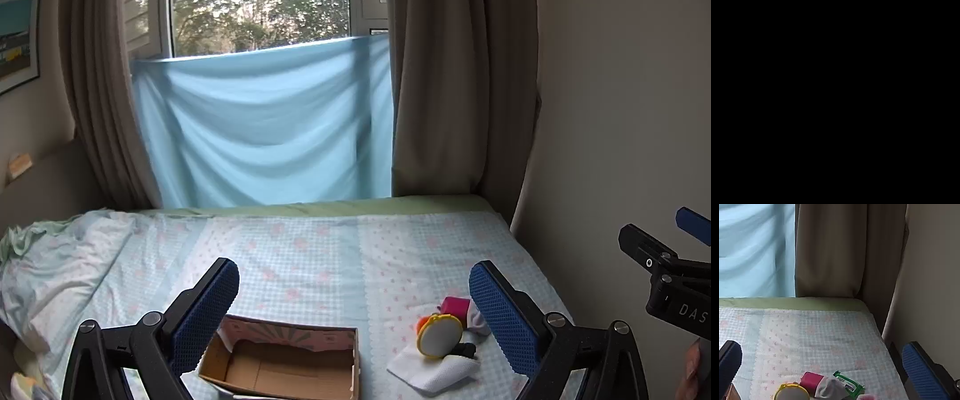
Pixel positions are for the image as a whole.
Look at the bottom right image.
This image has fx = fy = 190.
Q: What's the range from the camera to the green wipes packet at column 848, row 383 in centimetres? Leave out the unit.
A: 59.7
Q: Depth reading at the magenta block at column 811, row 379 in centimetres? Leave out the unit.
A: 60.4
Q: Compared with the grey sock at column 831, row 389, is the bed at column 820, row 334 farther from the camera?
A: yes
